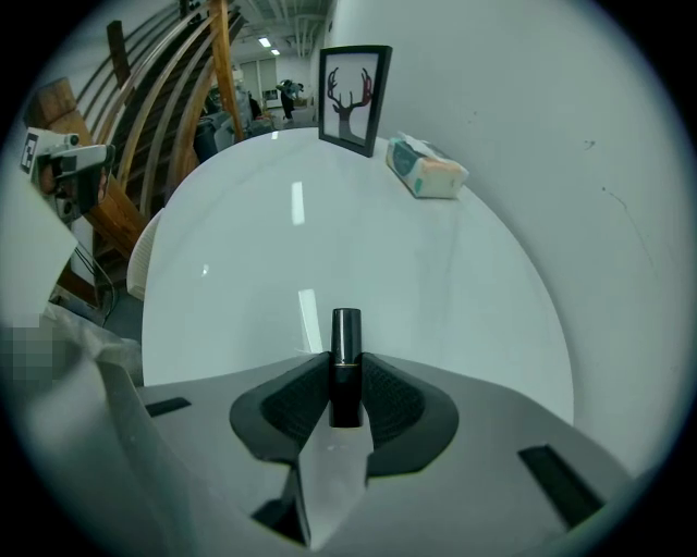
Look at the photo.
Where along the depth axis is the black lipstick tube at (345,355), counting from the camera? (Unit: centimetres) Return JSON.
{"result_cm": 10.7}

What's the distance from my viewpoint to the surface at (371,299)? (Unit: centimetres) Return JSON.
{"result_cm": 14.5}

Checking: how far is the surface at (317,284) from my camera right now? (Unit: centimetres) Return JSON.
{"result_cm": 15.1}

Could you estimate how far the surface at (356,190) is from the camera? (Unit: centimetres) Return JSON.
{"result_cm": 22.1}

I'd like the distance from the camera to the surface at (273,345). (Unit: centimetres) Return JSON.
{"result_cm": 12.5}

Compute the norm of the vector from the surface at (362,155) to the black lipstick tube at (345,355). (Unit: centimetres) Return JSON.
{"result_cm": 34.5}

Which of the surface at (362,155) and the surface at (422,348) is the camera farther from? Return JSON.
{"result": "surface at (362,155)"}

